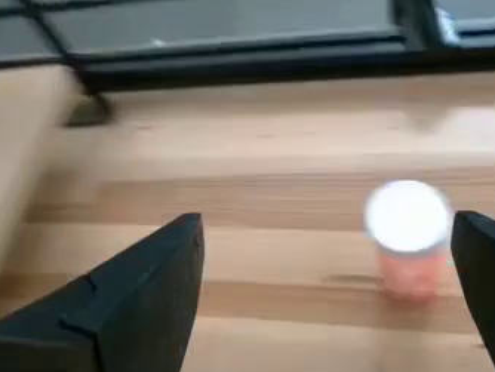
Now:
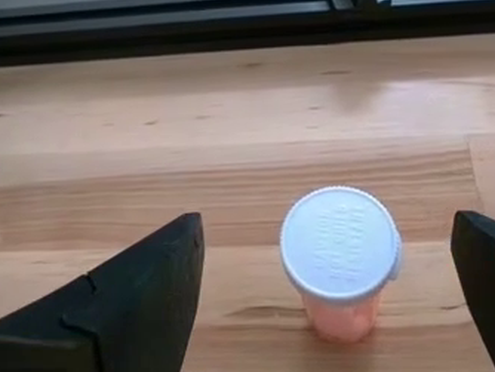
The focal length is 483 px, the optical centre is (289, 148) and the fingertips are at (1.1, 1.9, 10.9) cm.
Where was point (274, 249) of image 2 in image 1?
[361, 233]
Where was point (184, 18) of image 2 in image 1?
[293, 56]
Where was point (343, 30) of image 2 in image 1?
[419, 65]
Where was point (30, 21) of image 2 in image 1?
[178, 56]
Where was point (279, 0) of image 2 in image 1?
[365, 42]
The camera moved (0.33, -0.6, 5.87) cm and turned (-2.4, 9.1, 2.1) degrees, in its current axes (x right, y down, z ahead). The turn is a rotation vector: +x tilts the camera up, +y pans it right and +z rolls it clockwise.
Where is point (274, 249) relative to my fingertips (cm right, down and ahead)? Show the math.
Same point in image 1: (361, 233)
Lens distortion: small
Without the rotation = (361, 233) rotated by (2.4, -9.1, -2.1) degrees = (286, 210)
Disparity in y = 210 - 249 = -39 px
Pixels from centre = 210 - 148 = 62 px
Depth = (focal length * move down - pixels from centre * move ahead) / disparity = (483 * (-0.6) - 62 * 5.87) / (-39) = (-289.8 - 363.94) / (-39) = -653.74 / (-39) = 16.8 cm
Right of the camera = (x - centre x) * depth / focal length = (274 - 289) * 16.8 / 483 = -0.5 cm
Down from the camera = (y - centre y) * depth / focal length = (249 - 148) * 16.8 / 483 = 3.5 cm
From the fingertips = (right, down, depth) - fingertips = (-0.5, 3.5, 16.8) - (1.1, 1.9, 10.9) = (-1.6, 1.6, 5.9) cm
Would the fingertips close on that exact spot? no
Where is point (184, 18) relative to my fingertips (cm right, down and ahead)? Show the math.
Same point in image 1: (293, 56)
Lens distortion: small
Without the rotation = (293, 56) rotated by (2.4, -9.1, -2.1) degrees = (212, 35)
Disparity in x = 212 - 184 = 28 px
Pixels from centre = 212 - 289 = -77 px
Depth = (focal length * move right - pixels from centre * move ahead) / disparity = (483 * 0.33 - (-77) * 5.87) / 28 = (159.39 - (-451.99)) / 28 = 611.38 / 28 = 21.8 cm
Right of the camera = (x - centre x) * depth / focal length = (184 - 289) * 21.8 / 483 = -4.7 cm
Down from the camera = (y - centre y) * depth / focal length = (18 - 148) * 21.8 / 483 = -5.9 cm
From the fingertips = (right, down, depth) - fingertips = (-4.7, -5.9, 21.8) - (1.1, 1.9, 10.9) = (-5.8, -7.8, 10.9) cm
Would the fingertips close on that exact spot? no
